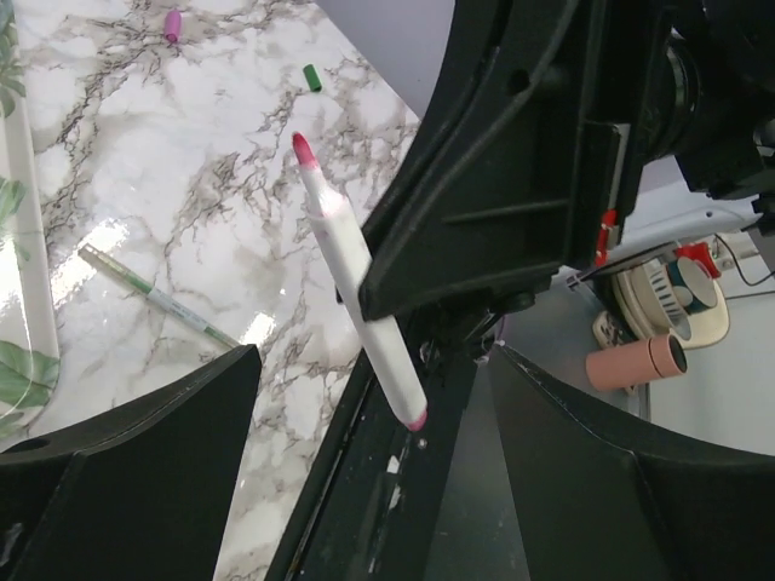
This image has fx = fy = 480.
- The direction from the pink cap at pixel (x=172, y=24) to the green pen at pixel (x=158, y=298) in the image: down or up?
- down
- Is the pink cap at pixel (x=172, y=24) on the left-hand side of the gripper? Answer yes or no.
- yes
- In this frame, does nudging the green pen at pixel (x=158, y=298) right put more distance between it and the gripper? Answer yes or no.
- no
